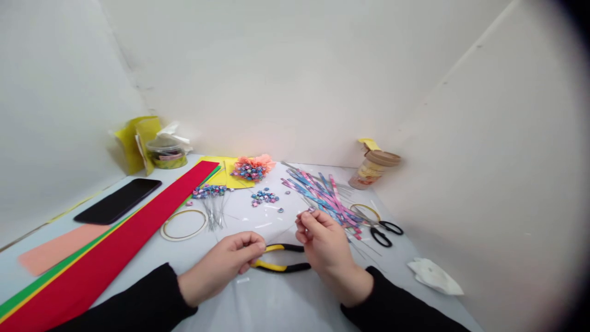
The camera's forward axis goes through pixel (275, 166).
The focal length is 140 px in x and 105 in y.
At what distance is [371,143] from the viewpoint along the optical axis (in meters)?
0.492

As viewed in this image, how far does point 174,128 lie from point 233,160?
0.779 ft

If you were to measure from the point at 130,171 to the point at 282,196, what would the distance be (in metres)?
0.459

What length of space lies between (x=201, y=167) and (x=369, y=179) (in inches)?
21.84

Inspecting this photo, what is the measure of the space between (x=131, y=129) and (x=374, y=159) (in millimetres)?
660

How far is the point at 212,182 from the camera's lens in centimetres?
43.8

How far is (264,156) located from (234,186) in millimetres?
181

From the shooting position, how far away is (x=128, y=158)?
0.386m

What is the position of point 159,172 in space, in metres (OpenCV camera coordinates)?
(-0.451, 0.032, 0.561)

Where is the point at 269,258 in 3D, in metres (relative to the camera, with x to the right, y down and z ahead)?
(-0.013, 0.238, 0.282)

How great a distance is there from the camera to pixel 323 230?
219 millimetres

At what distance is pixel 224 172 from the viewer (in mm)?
488

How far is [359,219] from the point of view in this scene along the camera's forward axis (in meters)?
0.375

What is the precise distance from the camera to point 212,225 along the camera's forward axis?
1.064 ft

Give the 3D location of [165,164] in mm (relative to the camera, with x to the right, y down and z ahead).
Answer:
(-359, -9, 471)

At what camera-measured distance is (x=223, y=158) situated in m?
0.566

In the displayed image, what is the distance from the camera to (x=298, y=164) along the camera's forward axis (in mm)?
615
